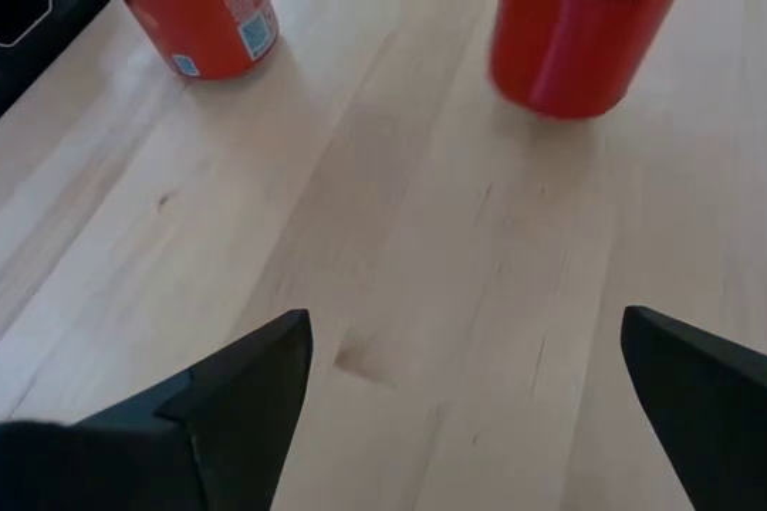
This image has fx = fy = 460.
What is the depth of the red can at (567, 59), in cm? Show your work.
Real span ≈ 6.0 cm
Edges: (492, 59), (641, 59)
Span in the image = 641 − 492 = 149 px
Depth = focal length × real span / span in the image = 460 × 6.0 / 149 = 18.5 cm
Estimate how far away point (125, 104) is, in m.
0.247
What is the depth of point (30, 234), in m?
0.214
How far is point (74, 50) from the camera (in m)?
0.268
